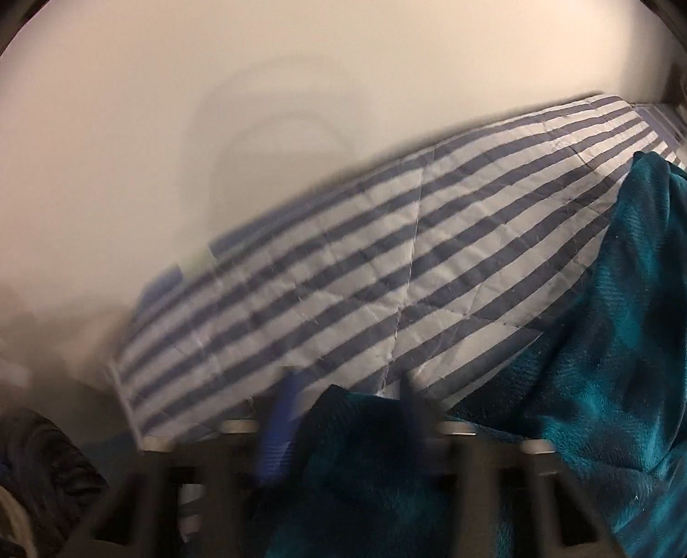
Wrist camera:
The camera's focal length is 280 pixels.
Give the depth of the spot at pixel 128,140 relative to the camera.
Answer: 10.4 cm
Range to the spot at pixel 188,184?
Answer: 14.7 cm
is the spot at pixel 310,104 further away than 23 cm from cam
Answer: Nope
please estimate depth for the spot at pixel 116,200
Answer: 12.5 cm
